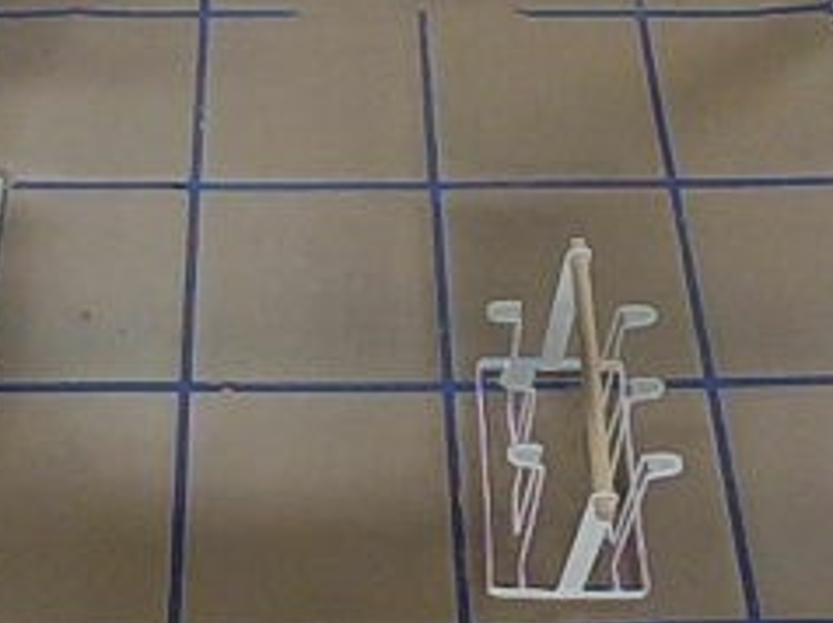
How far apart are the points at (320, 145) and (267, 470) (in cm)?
38.2
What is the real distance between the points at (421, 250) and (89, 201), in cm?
33.6
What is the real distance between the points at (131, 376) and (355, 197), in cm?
29.9
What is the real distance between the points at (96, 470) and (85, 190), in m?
0.323
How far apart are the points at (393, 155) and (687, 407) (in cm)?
39.6
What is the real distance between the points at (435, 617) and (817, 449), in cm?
38.0
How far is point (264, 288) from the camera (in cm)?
123.4
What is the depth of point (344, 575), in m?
1.087
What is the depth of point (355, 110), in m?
1.347
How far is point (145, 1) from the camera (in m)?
1.428
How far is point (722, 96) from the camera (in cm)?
135.4
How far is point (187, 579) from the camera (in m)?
1.086
